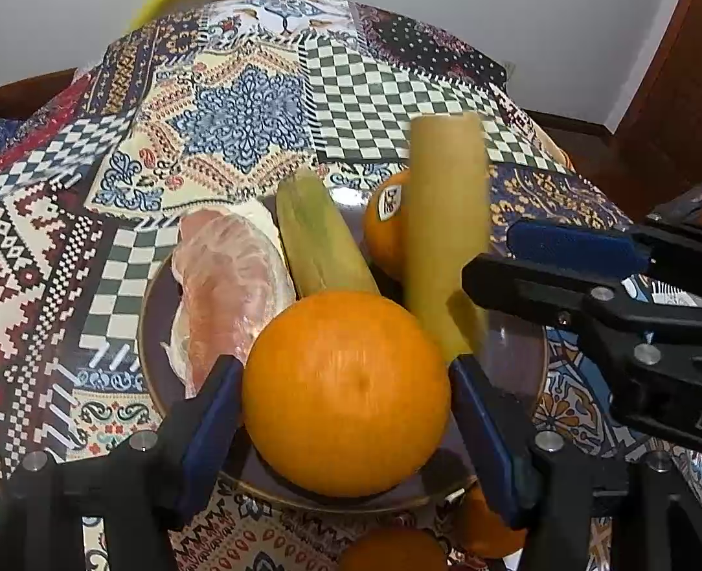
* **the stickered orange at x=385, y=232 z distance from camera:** 0.19 m
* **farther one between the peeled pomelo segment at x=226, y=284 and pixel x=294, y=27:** pixel x=294, y=27
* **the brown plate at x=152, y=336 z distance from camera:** 0.16 m
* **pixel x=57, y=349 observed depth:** 0.15 m
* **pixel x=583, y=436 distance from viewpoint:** 0.16 m
